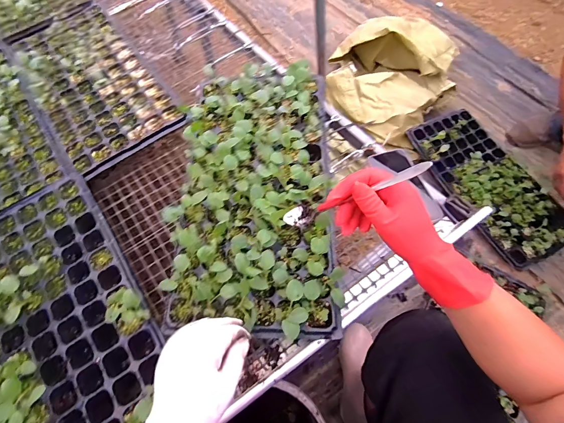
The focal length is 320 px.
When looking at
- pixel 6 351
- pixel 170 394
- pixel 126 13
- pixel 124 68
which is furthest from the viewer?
pixel 126 13

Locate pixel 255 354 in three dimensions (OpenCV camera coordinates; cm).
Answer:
(-4.5, 22.5, 49.9)

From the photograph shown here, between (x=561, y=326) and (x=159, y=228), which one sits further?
(x=561, y=326)

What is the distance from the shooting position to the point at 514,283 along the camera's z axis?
3.027ft

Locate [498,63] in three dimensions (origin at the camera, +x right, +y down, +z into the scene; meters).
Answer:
(0.833, -0.574, 1.316)

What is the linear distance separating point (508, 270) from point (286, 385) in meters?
0.725

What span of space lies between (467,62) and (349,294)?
1160mm

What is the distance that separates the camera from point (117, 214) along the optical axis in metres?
0.612

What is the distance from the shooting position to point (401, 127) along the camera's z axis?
106.7cm

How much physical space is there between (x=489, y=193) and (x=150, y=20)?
110.9cm

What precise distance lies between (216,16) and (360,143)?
21.48 inches

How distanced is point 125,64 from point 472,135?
1.083 meters

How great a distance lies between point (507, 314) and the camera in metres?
0.353

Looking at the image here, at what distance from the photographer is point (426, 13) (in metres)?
1.426

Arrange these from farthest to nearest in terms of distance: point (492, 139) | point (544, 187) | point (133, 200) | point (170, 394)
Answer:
point (492, 139) → point (544, 187) → point (133, 200) → point (170, 394)

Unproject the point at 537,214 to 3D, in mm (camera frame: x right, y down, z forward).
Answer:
(733, 8, 993)

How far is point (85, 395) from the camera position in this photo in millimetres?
444

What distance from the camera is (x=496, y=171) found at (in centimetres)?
105.0

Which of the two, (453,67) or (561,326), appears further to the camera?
(453,67)

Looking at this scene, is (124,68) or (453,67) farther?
(453,67)

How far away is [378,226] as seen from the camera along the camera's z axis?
337mm

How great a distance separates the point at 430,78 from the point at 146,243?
1.079 metres

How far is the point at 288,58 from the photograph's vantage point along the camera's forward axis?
1.343 m
